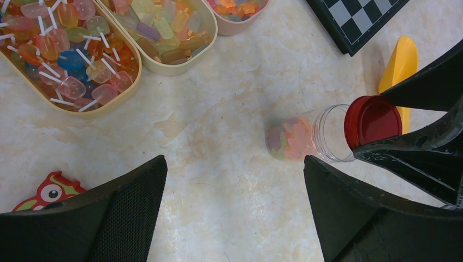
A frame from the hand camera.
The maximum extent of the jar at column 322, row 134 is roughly 16.0 cm.
